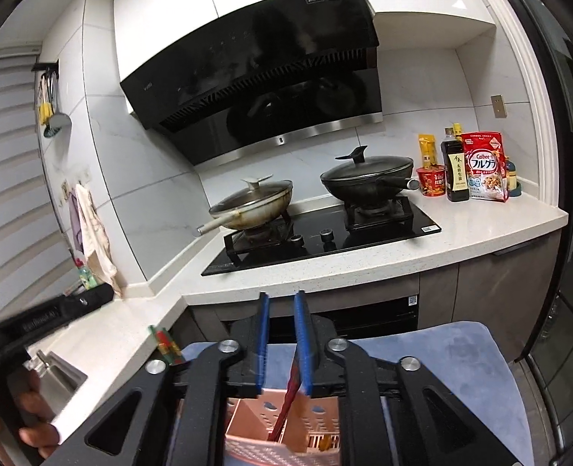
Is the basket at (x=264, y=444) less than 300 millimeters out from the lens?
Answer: yep
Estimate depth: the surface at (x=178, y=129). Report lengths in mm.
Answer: Around 865 millimeters.
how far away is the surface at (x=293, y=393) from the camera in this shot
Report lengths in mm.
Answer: I'd say 189 millimeters.
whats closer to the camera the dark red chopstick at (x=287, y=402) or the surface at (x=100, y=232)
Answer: The nearer one is the dark red chopstick at (x=287, y=402).
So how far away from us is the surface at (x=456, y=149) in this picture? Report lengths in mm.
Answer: Estimated at 635 millimeters.
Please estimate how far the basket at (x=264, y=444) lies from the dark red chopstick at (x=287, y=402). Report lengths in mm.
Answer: About 52 millimeters.
